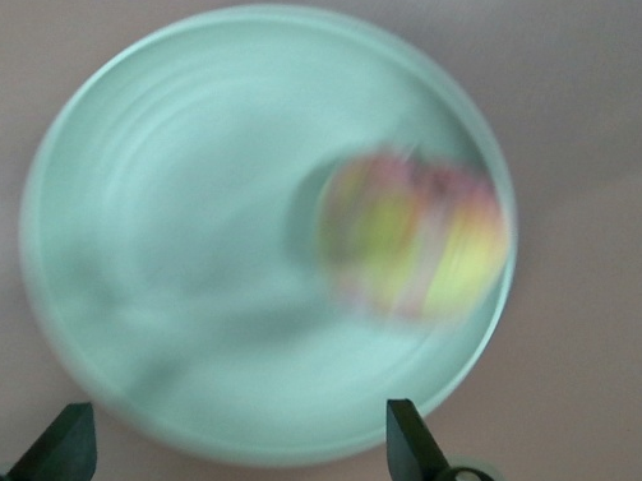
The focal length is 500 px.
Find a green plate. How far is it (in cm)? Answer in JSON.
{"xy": [181, 300], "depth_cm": 26.5}
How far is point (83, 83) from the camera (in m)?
0.235
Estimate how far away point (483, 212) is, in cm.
19.1
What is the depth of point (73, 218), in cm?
24.4
